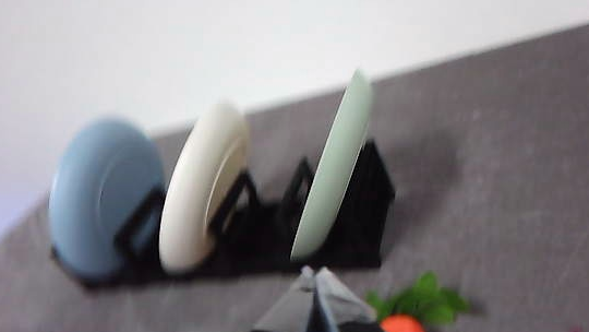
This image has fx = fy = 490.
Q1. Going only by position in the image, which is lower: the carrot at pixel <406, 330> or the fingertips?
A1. In the image, the carrot at pixel <406, 330> appears lower than the fingertips.

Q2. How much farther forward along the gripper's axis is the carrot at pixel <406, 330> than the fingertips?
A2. 18.8 centimetres along the approach axis.

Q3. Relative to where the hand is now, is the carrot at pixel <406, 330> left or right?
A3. The carrot at pixel <406, 330>? right.

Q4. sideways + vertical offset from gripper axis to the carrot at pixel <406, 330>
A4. Move the gripper 6.7 centimetres right and 15.8 centimetres down.

